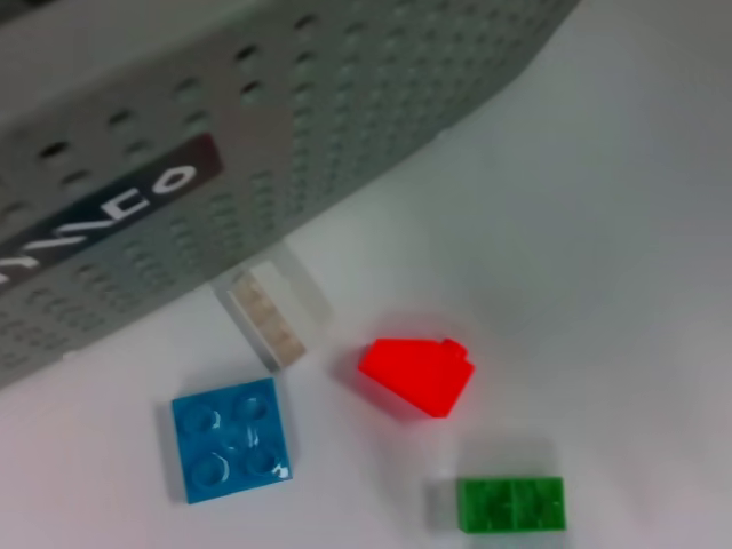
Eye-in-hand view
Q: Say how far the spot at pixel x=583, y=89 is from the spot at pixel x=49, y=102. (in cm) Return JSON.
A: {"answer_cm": 21.8}
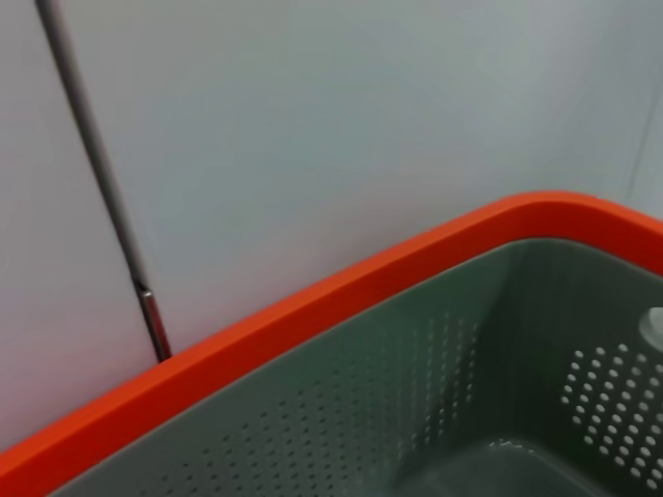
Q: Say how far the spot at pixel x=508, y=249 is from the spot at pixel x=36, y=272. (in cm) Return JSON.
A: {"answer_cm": 21.9}
